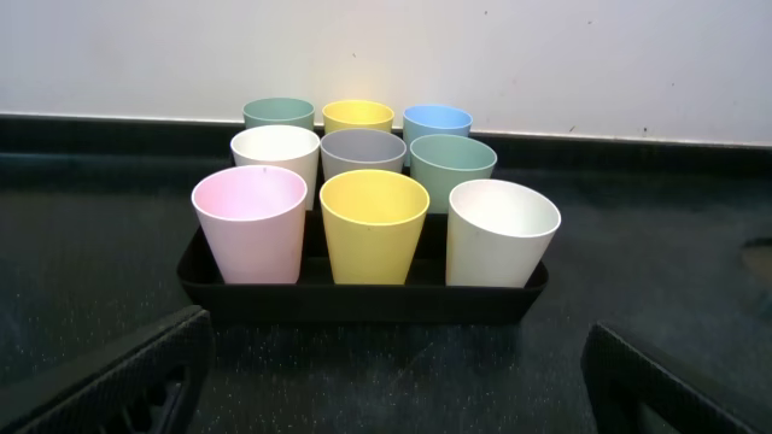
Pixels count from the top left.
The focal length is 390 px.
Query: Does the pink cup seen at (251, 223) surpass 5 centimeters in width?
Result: Yes
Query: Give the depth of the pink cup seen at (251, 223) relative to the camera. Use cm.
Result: Its depth is about 23.6 centimeters.
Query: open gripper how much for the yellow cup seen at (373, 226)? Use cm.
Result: About 6.6 centimeters across.
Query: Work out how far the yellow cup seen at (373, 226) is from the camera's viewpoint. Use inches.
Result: About 9.6 inches.
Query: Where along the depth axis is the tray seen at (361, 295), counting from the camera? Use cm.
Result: Estimated at 26.7 centimeters.
